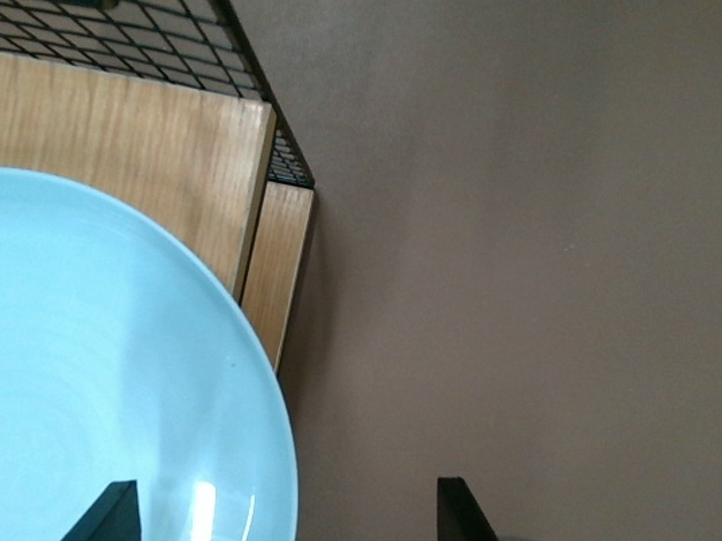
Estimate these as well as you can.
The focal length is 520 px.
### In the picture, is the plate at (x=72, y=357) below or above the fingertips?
Above.

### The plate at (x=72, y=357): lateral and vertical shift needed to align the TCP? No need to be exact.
65 millimeters to the left, then 43 millimeters up.

